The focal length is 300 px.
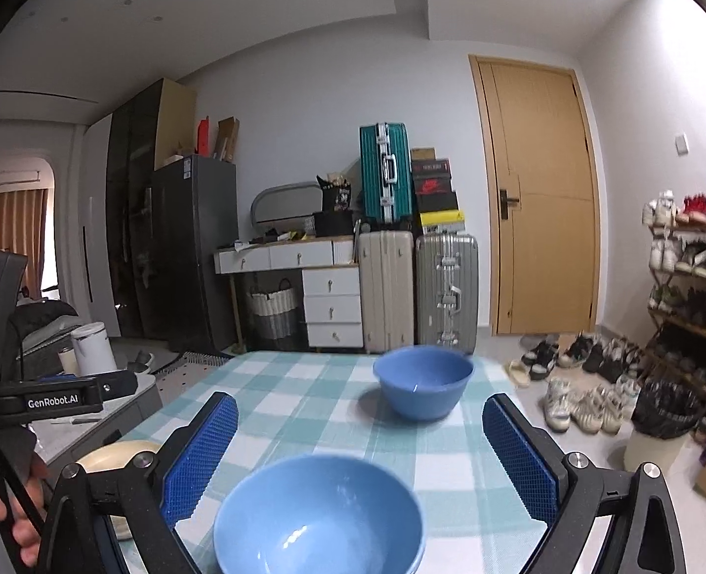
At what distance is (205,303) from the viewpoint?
73.62 inches

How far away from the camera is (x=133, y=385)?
6.71 inches

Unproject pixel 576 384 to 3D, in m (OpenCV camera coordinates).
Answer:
(1.134, 0.467, 1.167)

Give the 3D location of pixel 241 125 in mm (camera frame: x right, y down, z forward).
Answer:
(-919, -1356, 2142)

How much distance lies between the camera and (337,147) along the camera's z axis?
2.025m

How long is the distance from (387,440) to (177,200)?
2.060m

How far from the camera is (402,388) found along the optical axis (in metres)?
0.401

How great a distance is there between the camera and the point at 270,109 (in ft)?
6.809

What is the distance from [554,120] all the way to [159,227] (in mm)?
3032

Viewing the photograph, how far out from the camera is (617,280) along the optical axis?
5.135 ft

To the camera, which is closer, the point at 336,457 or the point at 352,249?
the point at 336,457

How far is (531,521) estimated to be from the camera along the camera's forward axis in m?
0.209

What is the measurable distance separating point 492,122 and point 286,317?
195.1 centimetres

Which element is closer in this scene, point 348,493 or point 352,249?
point 348,493

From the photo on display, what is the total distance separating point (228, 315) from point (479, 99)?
2.399m

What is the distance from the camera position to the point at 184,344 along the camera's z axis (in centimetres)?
200.5

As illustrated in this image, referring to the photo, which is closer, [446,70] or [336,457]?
[336,457]

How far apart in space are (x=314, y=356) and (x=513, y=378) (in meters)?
1.088

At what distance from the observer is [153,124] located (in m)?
1.819

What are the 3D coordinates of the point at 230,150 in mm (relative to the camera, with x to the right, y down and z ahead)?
(-980, -1120, 2132)

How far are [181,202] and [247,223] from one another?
1.939ft
